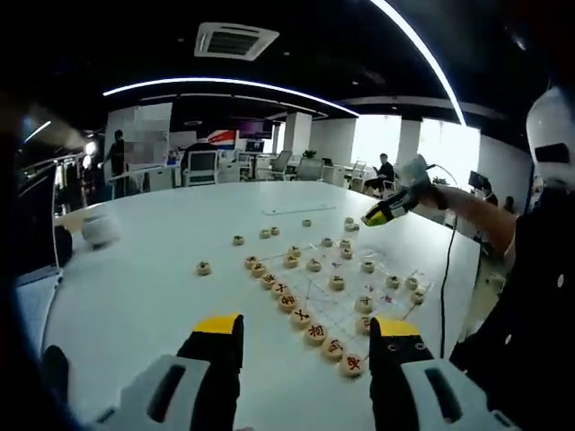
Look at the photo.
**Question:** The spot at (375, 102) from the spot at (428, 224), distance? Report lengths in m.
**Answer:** From the spot at (375, 102) to the spot at (428, 224) it is 4.23 metres.

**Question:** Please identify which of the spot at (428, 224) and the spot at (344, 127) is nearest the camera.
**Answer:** Comparing how far the spot at (428, 224) and the spot at (344, 127) are from the camera, the nearer is the spot at (428, 224).

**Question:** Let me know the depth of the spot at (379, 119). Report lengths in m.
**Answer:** The photo places the spot at (379, 119) at a depth of 4.21 metres.

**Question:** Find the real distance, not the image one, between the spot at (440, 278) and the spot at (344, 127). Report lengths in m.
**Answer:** Measured point to point, the spot at (440, 278) and the spot at (344, 127) are 5.92 metres apart.

